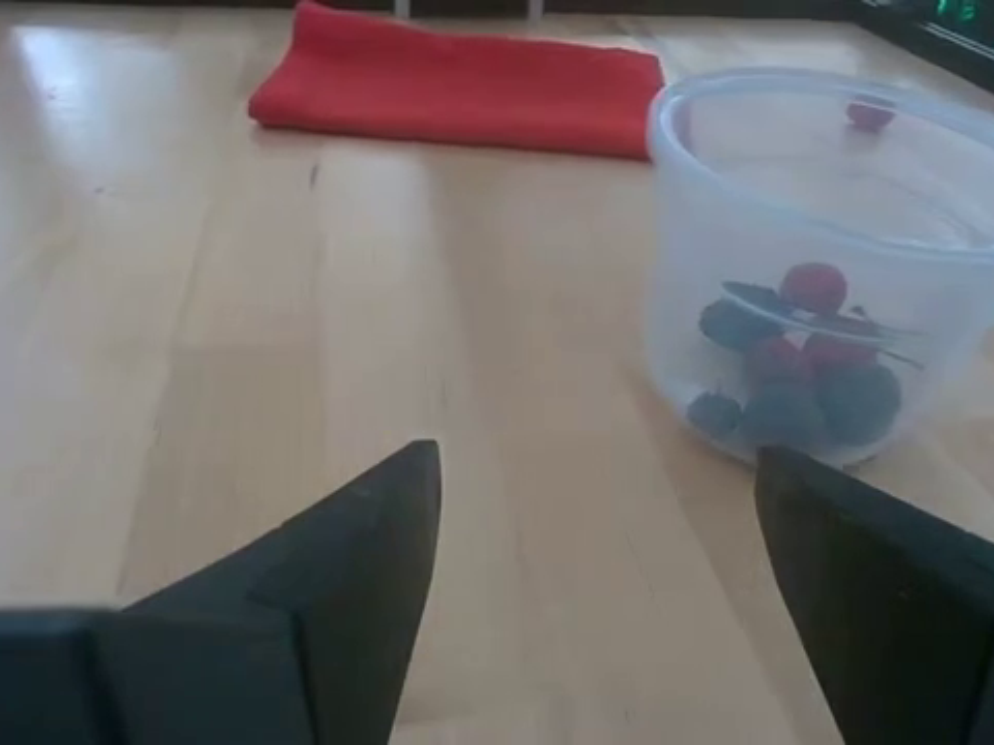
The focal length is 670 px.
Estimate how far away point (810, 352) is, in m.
0.171
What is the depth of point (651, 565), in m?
0.175
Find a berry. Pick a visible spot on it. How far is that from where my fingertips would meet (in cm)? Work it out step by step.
Where the fingertips would meet: pixel (612, 489), depth ≈ 10.9 cm
Berry: pixel (814, 288), depth ≈ 15.6 cm
Ahead = object depth − fingertip depth = 15.6 − 10.9 = 4.7 cm
Right of the fingertips ≈ 5.2 cm
Down from the fingertips ≈ -3.9 cm
Distance = √(ahead² + right² + down²) = √(4.7² + 5.2² + (-3.9)²) = 8.0 cm
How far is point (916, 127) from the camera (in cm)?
20.9
